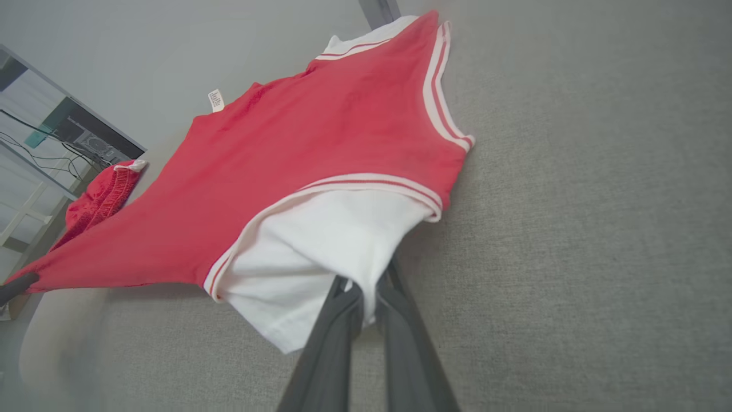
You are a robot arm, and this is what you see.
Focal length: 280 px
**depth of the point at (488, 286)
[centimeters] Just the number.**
14.0

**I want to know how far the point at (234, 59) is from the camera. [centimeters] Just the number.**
70.9

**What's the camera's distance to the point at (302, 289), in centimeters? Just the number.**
12.3

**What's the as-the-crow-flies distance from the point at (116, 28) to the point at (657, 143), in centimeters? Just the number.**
101.1

